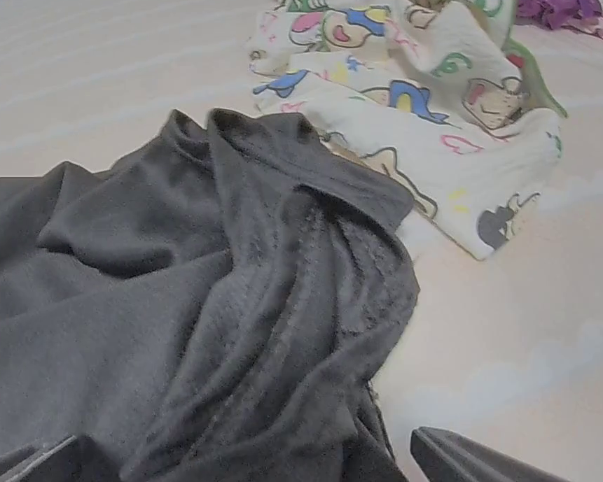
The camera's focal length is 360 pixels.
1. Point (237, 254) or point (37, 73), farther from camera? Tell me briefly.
Point (37, 73) is deeper.
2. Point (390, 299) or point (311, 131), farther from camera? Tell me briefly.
Point (311, 131) is deeper.
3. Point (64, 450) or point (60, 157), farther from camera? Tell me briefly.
Point (60, 157) is deeper.
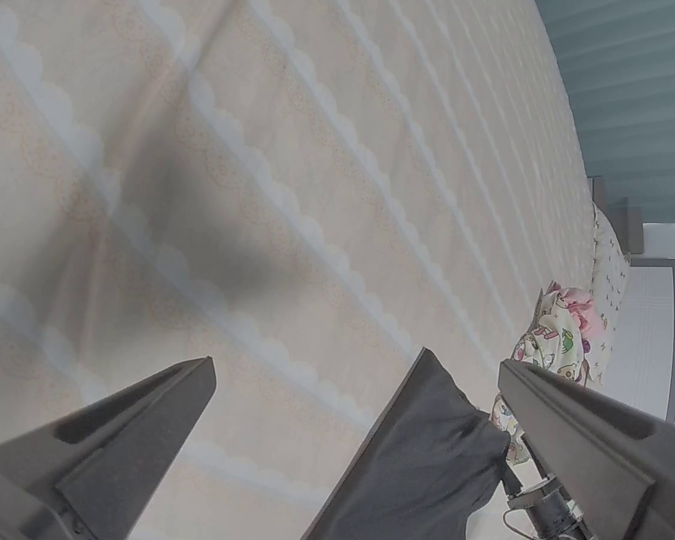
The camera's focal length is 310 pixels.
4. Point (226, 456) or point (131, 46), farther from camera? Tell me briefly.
Point (226, 456) is deeper.
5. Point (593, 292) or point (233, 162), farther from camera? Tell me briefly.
Point (593, 292) is deeper.
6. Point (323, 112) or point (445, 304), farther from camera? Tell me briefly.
Point (445, 304) is deeper.
